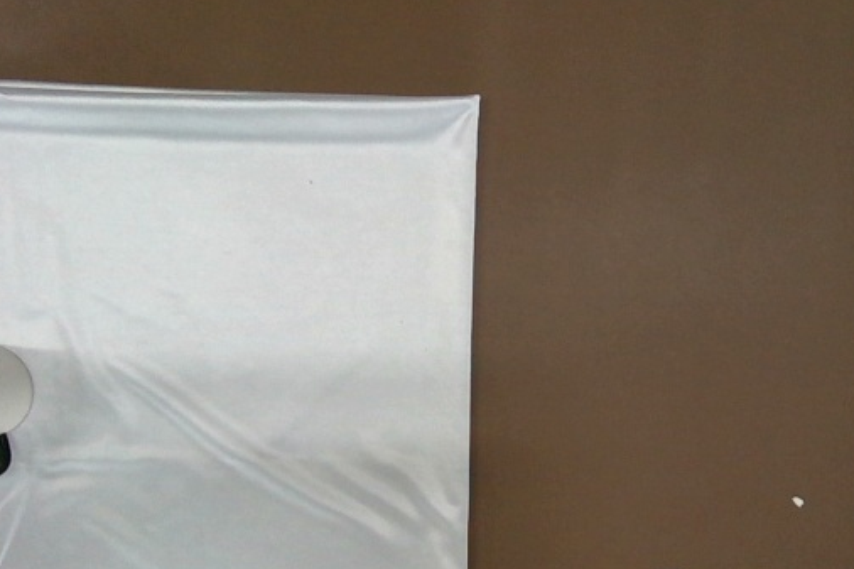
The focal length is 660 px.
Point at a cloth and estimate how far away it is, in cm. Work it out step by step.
Pixel: (225, 276)
Opposite edges: (31, 412), (468, 423)
Size in pixels = √((468 − 31)² + (423 − 412)²) = 437 px
True size ≈ 41.7 cm
Depth = focal length × true size / size in pixels = 660 × 41.7 / 437 = 63.0 cm
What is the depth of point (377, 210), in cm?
58.9
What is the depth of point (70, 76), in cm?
59.1
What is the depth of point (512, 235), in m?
0.587
